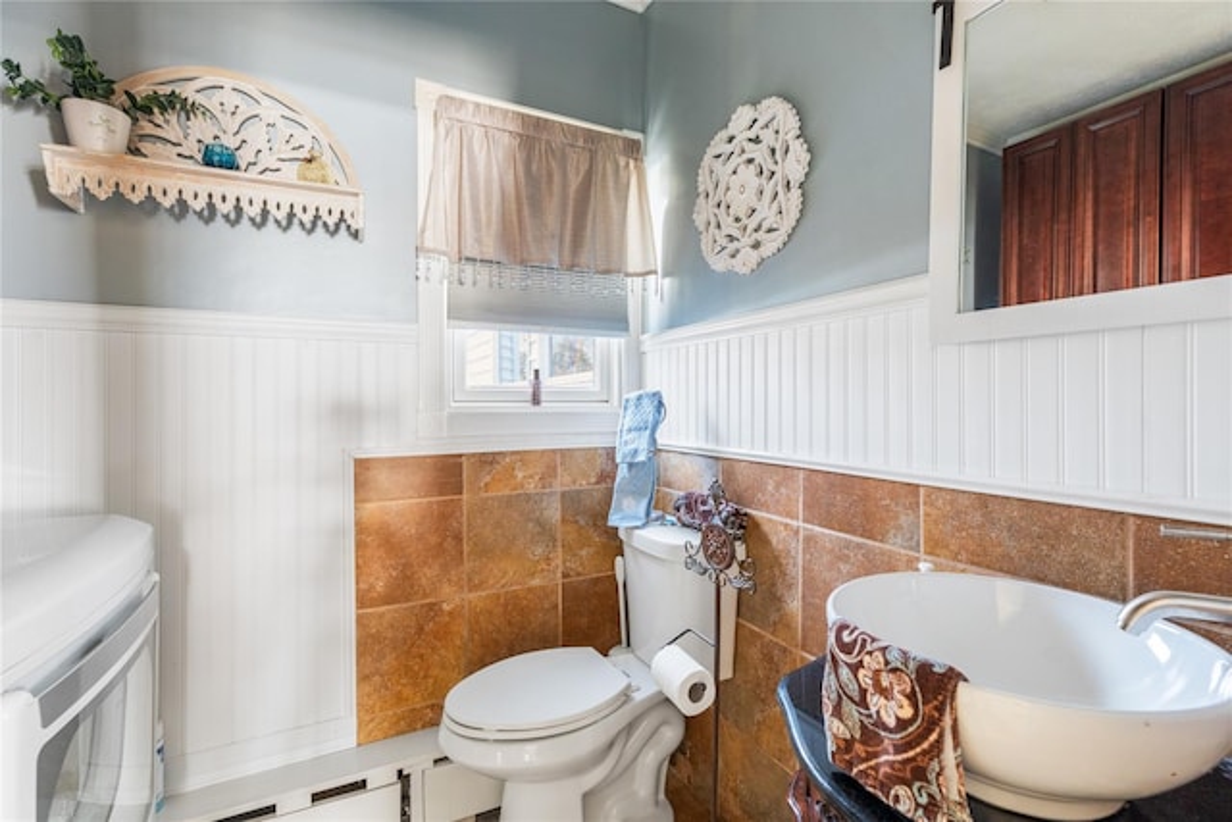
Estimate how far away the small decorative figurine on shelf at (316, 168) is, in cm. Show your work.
Edges: (296, 178), (335, 178)
Actual span ≈ 10.3 cm
Apparent span = 335 - 296 = 39 px
Focal length ≈ 540 px
Depth = focal length * actual span / apparent span = 540 * 10.3 / 39 = 142.6 cm
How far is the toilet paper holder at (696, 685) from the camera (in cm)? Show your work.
Edges: (670, 638), (714, 686)
Actual span ≈ 17.3 cm
Apparent span = sqrt((714 - 670)^2 + (686 - 638)^2) = 65 px
Depth = focal length * actual span / apparent span = 540 * 17.3 / 65 = 143.7 cm
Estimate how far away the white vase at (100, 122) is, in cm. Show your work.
Edges: (63, 123), (132, 123)
Actual span ≈ 15.3 cm
Apparent span = 132 - 63 = 69 px
Depth = focal length * actual span / apparent span = 540 * 15.3 / 69 = 119.7 cm
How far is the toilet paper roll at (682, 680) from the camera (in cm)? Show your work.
Edges: (658, 651), (709, 708)
Actual span ≈ 17.6 cm
Apparent span = sqrt((709 - 658)^2 + (708 - 651)^2) = 76 px
Depth = focal length * actual span / apparent span = 540 * 17.6 / 76 = 125.1 cm
